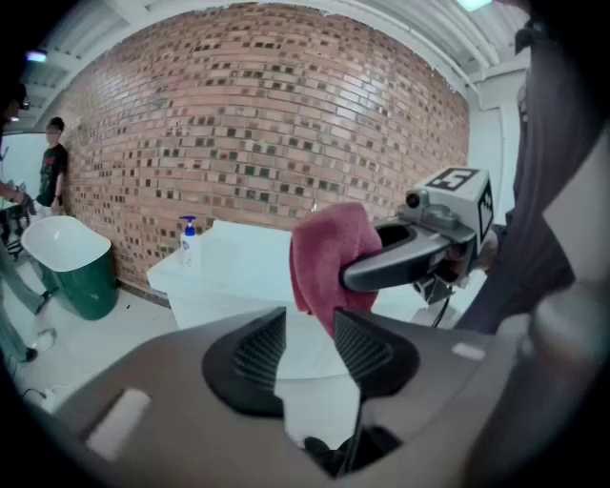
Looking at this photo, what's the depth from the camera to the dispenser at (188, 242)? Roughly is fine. 0.35 m.
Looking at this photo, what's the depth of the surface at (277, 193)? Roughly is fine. 0.74 m.
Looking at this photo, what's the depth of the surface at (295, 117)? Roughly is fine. 0.61 m.
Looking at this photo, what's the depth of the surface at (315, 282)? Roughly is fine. 0.10 m.
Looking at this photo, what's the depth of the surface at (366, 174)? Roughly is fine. 0.77 m.
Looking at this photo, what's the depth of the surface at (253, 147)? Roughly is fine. 0.63 m.
